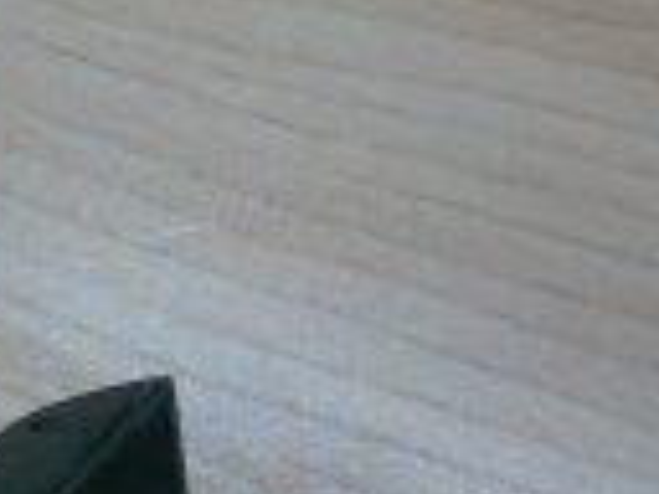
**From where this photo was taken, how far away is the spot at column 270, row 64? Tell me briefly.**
That's 5.4 inches.

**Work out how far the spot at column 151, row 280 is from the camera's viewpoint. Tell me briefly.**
I'd say 4.9 inches.

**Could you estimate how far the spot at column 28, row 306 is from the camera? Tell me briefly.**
Close to 5.0 inches.

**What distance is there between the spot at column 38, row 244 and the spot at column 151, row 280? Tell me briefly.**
I'd say 0.5 inches.

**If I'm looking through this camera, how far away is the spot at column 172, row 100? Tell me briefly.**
About 5.4 inches.

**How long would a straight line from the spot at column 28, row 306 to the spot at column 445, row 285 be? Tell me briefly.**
Roughly 1.7 inches.

